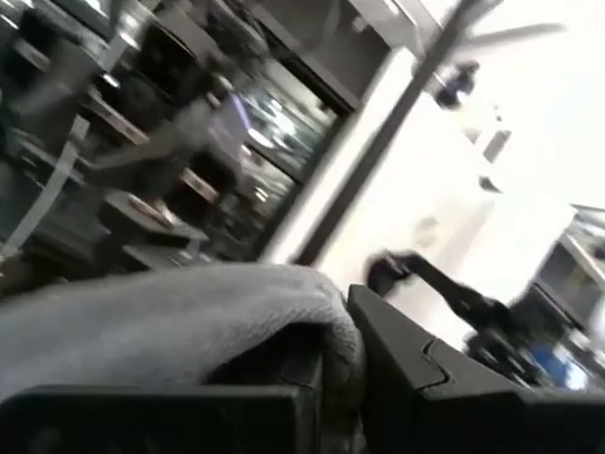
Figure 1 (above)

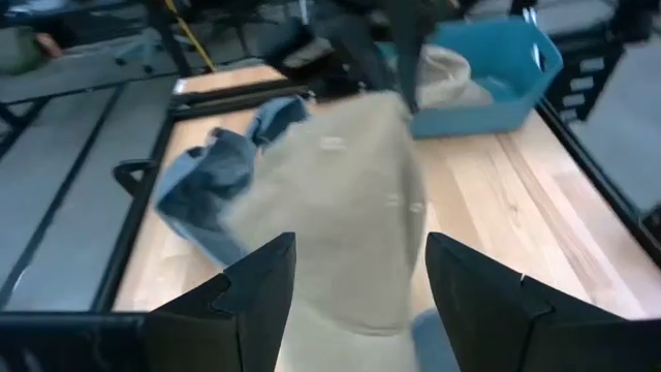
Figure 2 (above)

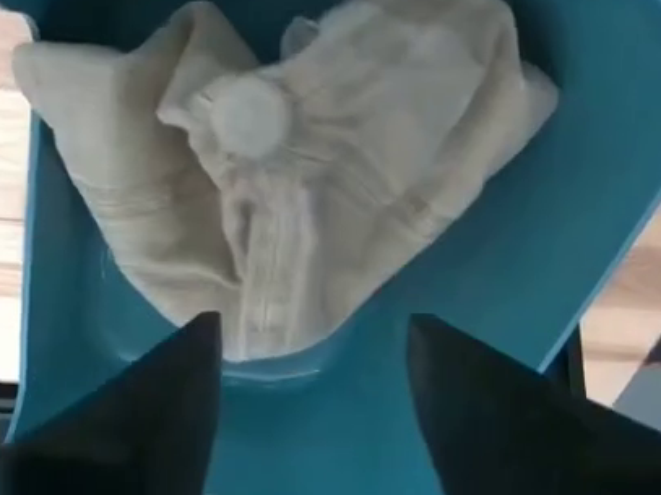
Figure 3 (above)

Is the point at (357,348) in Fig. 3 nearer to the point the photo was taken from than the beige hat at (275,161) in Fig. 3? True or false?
False.
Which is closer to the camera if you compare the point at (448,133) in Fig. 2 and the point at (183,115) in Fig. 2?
point at (448,133) in Fig. 2
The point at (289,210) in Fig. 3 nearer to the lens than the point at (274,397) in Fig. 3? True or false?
True.
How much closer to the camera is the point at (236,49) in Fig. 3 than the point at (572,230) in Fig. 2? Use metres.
0.30
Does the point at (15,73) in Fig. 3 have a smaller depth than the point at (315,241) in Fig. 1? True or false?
True.
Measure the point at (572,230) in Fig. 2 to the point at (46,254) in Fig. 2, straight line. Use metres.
2.11
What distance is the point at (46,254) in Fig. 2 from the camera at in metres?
1.63
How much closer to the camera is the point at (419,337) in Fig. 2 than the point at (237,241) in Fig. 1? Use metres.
3.40
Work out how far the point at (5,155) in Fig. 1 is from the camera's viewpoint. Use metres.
2.51
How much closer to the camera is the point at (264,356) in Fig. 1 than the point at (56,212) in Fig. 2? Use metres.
1.74
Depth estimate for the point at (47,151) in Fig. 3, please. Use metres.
0.17
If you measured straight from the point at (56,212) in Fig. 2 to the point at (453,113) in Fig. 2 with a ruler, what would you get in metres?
2.14
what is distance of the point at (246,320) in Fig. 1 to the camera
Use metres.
0.07
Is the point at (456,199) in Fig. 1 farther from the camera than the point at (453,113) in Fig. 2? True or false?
True.
